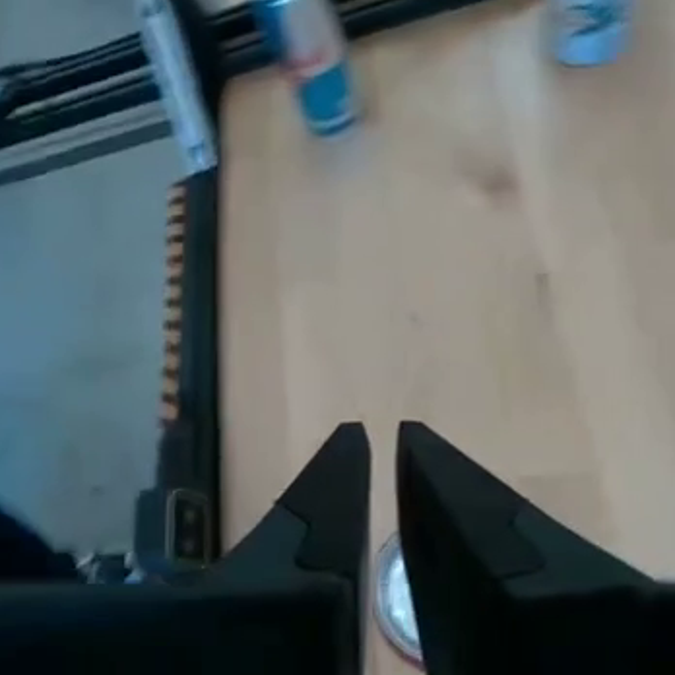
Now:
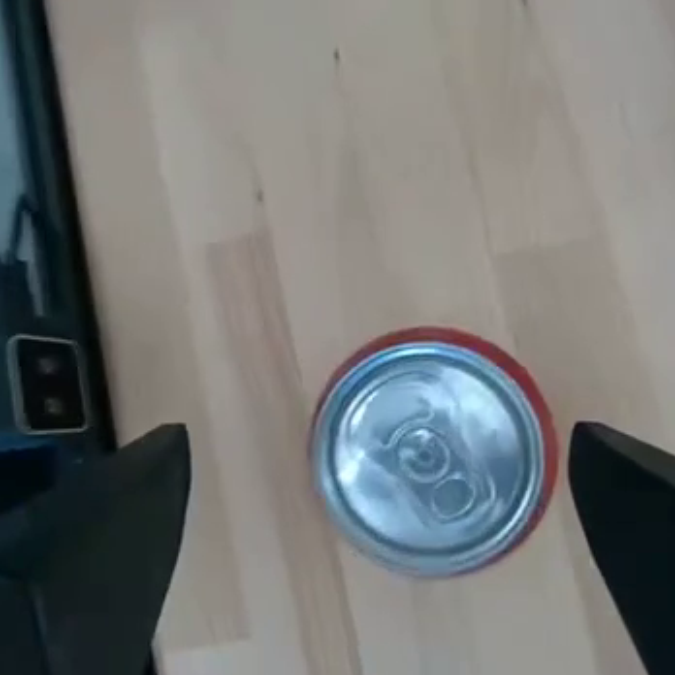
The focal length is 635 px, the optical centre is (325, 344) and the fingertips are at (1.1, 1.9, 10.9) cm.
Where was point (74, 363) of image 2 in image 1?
[204, 517]
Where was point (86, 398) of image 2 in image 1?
[207, 542]
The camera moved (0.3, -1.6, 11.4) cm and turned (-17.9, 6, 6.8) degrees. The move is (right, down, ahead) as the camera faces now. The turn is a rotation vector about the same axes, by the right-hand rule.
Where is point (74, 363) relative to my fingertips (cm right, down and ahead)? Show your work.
In image 1: (204, 517)
Lens distortion: small
With the camera's turn undone = (204, 517) rotated by (17.9, -6, -6.8) degrees = (149, 333)
Disparity in x = 149 − 74 = 75 px
Pixels from centre = 149 − 325 = -176 px
Depth = (focal length × move right − pixels from centre × move ahead) / disparity = (635 × 0.3 − (-176) × 11.4) / 75 = (190.5 − (-2006.4)) / 75 = 2196.9 / 75 = 29.3 cm
Right of the camera = (x − centre x) × depth / focal length = (74 − 325) × 29.3 / 635 = -11.6 cm
Down from the camera = (y − centre y) × depth / focal length = (363 − 344) × 29.3 / 635 = 0.9 cm
From the fingertips = (right, down, depth) − fingertips = (-11.6, 0.9, 29.3) − (1.1, 1.9, 10.9) = (-12.7, -1.0, 18.4) cm
Would closing now pinch that exact spot? no
